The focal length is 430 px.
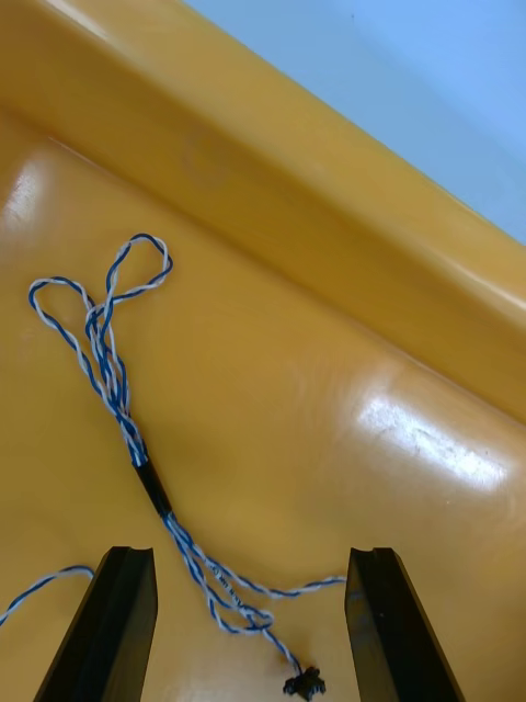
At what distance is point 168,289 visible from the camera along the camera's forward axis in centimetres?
14.0

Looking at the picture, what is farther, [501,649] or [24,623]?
[501,649]

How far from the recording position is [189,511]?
0.15m

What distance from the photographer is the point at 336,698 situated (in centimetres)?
16.3

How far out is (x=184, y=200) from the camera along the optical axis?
0.414 feet

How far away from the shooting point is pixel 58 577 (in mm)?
140

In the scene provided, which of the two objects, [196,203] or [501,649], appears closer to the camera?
[196,203]

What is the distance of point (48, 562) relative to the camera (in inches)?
5.49

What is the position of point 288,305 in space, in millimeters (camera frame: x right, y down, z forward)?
(12, -15, 148)

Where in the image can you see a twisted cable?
[149,485]

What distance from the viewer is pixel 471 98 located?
0.16m

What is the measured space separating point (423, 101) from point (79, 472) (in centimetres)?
17.9

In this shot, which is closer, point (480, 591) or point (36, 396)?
point (36, 396)

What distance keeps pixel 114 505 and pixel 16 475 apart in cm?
3.2

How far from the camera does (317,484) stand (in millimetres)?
154

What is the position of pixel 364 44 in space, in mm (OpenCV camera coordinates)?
(40, -110, 153)

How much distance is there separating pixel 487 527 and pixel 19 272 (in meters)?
0.19

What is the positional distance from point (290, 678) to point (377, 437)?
0.10 m
